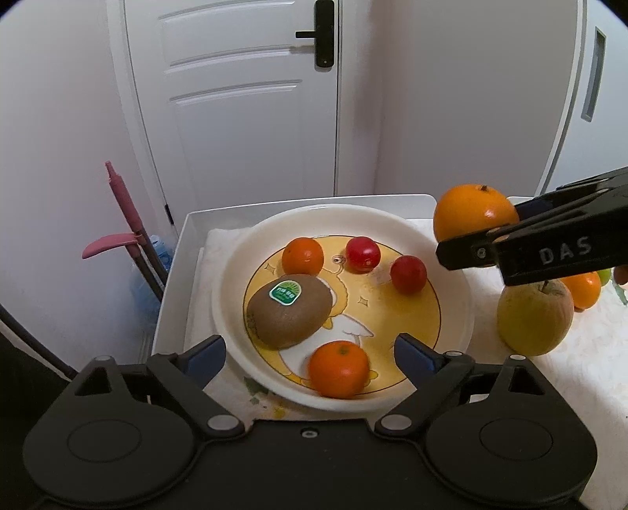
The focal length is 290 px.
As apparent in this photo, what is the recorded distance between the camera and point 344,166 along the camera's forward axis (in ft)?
3.922

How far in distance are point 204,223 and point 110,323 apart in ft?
2.360

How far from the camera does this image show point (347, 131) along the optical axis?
1078mm

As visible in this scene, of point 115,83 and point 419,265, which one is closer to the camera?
point 419,265

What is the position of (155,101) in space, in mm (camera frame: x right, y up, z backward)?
(-580, 639, -848)

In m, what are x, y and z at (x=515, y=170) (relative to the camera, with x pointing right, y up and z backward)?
(0.407, 0.200, -0.450)

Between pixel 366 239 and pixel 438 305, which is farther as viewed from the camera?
pixel 366 239

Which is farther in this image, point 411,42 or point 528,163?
point 411,42

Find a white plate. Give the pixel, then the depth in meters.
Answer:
[235, 274], 0.234 meters

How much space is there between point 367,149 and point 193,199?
0.787m

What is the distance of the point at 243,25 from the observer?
71.8 cm

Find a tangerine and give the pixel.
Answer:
(587, 288)

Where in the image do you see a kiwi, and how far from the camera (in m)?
(288, 309), 0.187 m

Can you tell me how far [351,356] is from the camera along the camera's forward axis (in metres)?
0.170

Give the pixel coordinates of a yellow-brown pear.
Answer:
(533, 317)

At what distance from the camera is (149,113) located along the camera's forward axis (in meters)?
0.875

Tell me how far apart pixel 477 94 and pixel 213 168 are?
0.989m

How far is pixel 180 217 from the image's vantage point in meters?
1.245

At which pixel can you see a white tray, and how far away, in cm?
(176,274), 22.2 cm

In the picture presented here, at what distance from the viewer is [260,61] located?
83.1cm

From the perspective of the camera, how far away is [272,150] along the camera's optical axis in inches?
43.22

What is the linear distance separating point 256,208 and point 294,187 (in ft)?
3.291
